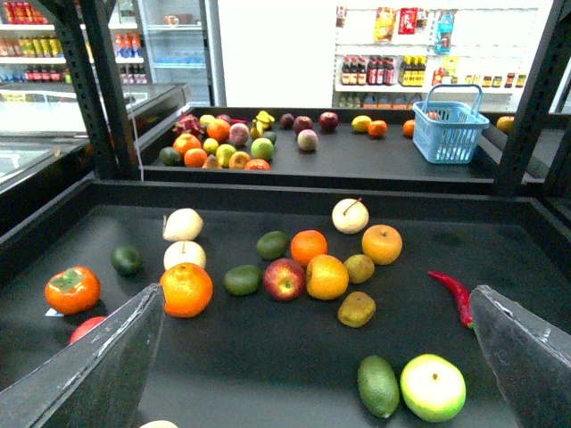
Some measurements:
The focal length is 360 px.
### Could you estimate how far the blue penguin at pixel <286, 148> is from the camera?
No blue penguin visible.

### Determine whether the yellow-orange fruit at pixel <327, 277> is positioned at a distance of less than 32 cm from the camera. Yes or no?
No.

### Where in the image do you see the red chili, and how far from the camera (in centimetres)?
<460, 295>, 66.8 cm

